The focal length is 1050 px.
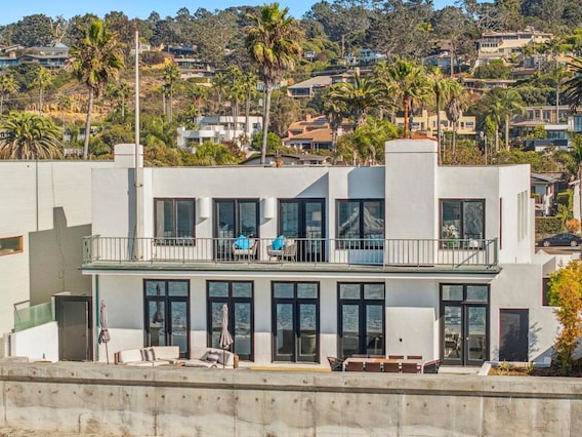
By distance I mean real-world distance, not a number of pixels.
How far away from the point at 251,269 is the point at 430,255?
4611 millimetres

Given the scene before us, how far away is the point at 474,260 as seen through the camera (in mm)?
27045

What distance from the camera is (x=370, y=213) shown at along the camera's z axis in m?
27.6

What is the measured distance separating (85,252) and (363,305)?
7560mm

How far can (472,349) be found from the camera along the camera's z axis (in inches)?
1063

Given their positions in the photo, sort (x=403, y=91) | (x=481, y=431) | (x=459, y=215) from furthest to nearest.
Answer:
(x=403, y=91), (x=459, y=215), (x=481, y=431)

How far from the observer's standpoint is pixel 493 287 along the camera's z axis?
2680cm

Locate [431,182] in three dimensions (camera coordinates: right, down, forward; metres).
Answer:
(3.59, -0.93, 26.79)

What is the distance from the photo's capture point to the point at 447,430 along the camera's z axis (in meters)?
23.3

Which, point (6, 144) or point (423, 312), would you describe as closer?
point (423, 312)

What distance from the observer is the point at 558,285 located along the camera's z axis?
26.5 m

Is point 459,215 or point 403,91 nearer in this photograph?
point 459,215

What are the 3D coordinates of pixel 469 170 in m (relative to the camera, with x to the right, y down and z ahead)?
(4.60, -1.22, 27.06)

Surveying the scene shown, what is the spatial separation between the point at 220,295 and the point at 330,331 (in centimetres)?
308

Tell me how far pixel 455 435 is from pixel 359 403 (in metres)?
2.23

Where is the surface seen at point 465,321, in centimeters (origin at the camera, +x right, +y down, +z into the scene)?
(447, 264, 2697)

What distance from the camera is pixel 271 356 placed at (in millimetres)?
27483

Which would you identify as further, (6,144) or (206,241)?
(6,144)

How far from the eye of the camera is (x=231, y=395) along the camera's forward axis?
24230 mm

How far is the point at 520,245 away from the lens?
3114 cm

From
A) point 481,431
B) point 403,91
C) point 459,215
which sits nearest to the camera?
point 481,431

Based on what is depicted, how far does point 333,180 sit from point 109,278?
6.59m

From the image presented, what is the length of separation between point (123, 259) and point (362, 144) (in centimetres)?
3015
